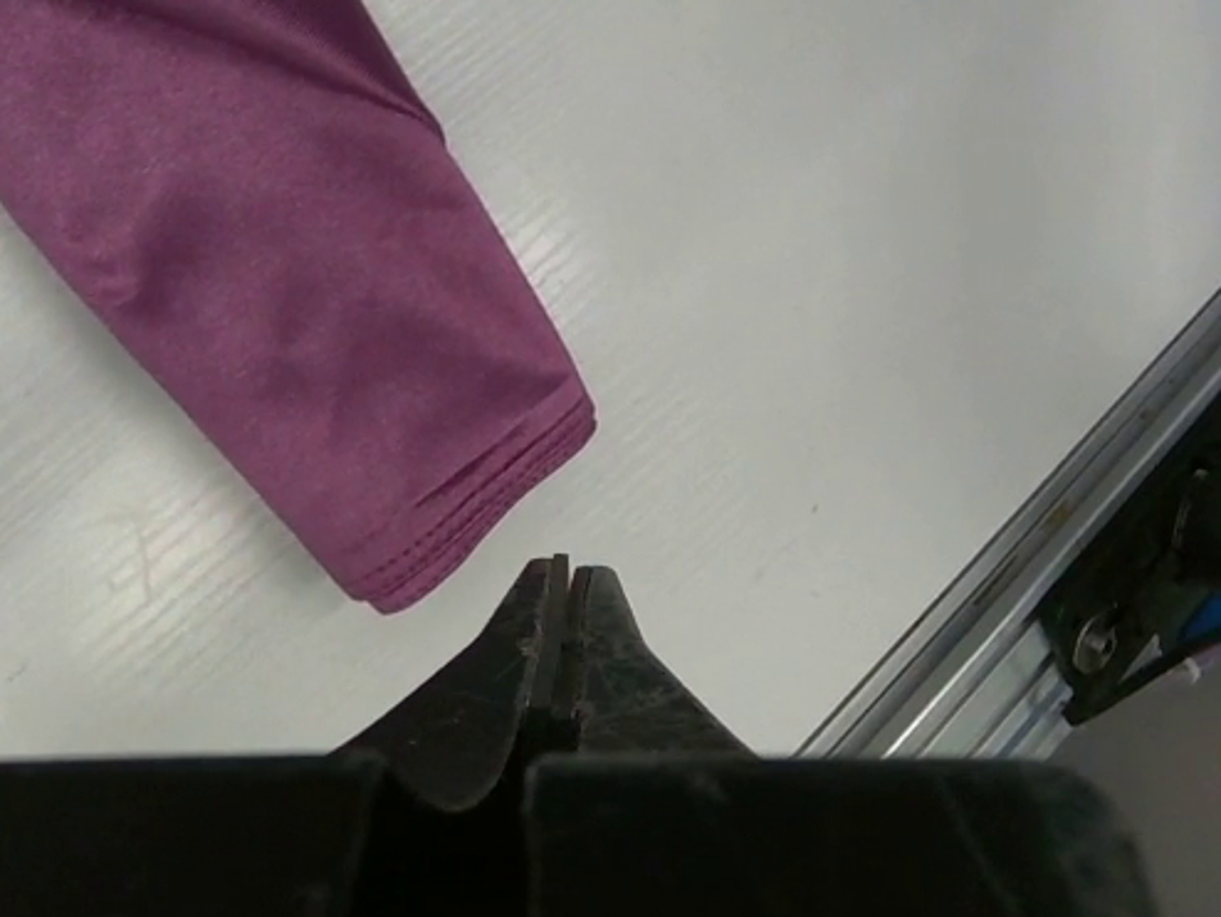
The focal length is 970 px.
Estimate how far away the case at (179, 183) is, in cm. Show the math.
True span ≈ 8.4 cm
Opposite edges: (62, 278), (374, 27)
Span in pixels = √((374 − 62)² + (278 − 27)²) = 400 px
Depth = focal length × true span / span in pixels = 970 × 8.4 / 400 = 20.4 cm
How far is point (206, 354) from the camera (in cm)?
19.9
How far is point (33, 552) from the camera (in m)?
0.213
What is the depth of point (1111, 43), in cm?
35.2
